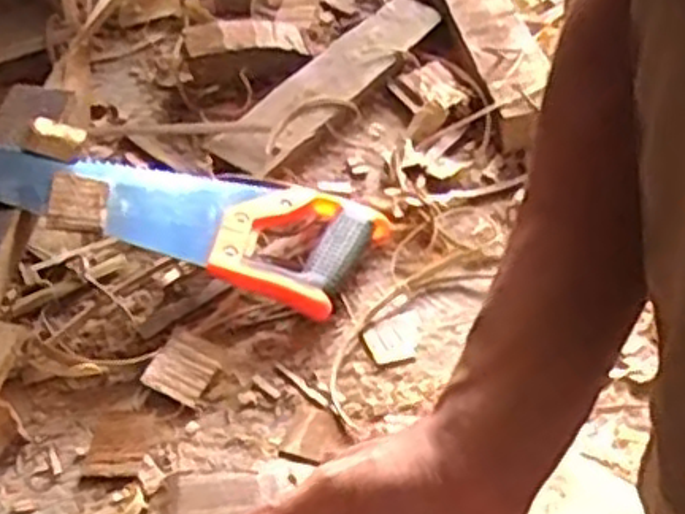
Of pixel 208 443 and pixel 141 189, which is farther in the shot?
pixel 141 189

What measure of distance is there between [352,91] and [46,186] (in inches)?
13.16

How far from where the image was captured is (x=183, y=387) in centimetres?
64.7

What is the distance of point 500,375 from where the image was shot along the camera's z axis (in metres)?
0.39

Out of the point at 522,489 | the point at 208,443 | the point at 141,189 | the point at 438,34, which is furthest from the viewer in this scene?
the point at 438,34

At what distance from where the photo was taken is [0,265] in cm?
63.5

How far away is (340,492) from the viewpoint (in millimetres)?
385

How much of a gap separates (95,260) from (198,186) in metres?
0.10

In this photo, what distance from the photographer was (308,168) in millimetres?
835

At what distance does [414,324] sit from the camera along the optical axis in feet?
2.34

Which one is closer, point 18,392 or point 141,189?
point 18,392

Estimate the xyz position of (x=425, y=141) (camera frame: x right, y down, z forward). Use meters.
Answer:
(0.076, -0.106, 0.863)

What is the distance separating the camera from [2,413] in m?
0.61

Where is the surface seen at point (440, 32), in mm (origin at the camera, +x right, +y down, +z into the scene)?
(100, -233, 979)

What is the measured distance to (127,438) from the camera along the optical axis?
2.029ft

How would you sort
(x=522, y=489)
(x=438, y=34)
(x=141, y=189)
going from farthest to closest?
(x=438, y=34) > (x=141, y=189) > (x=522, y=489)

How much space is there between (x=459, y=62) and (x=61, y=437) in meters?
0.55

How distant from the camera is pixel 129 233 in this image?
0.69 meters

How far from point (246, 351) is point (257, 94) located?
0.32 metres

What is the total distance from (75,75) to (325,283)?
399 mm

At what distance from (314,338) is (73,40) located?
450 millimetres

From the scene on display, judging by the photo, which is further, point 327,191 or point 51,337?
point 327,191

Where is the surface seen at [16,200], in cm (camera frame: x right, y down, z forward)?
(-24.4, -4.2, 66.8)
